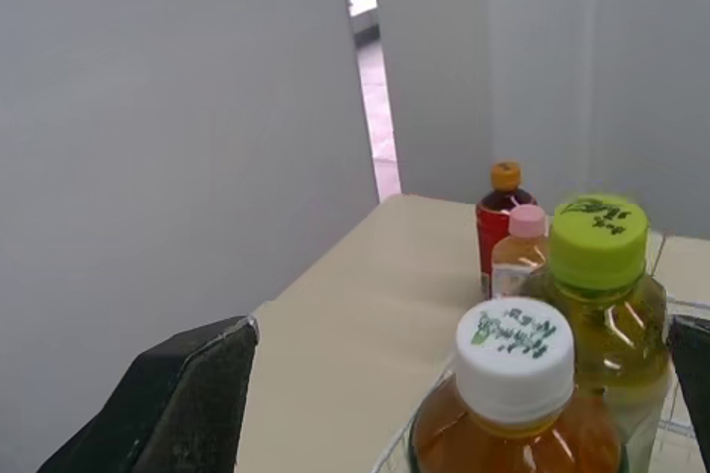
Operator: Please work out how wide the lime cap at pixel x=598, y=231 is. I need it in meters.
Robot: 0.029 metres
